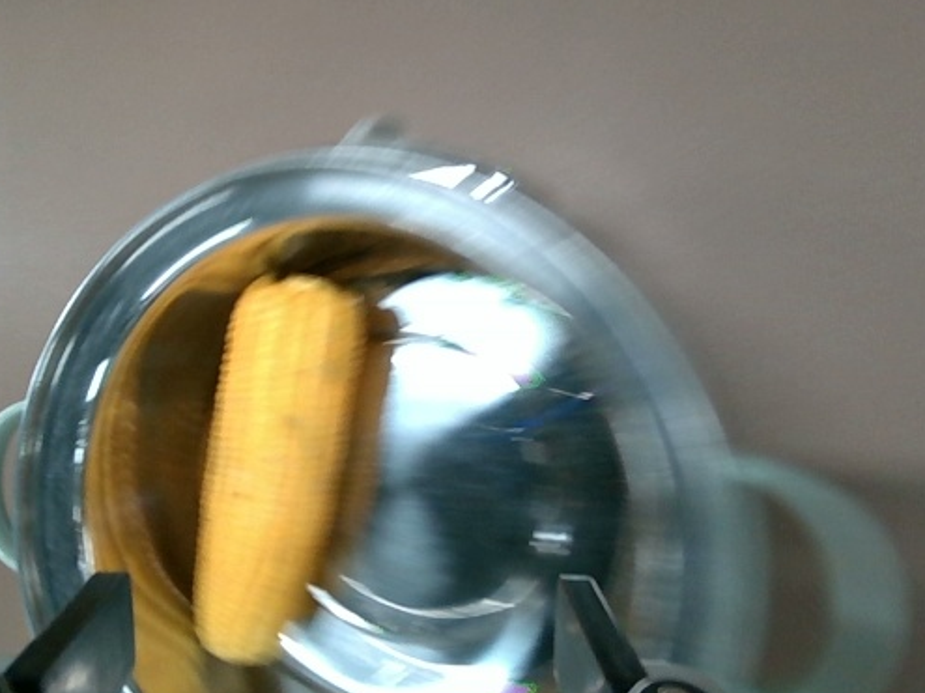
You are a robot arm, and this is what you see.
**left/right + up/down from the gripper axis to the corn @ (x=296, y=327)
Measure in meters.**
left 0.029 / up 0.046

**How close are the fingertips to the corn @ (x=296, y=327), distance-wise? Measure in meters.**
0.144

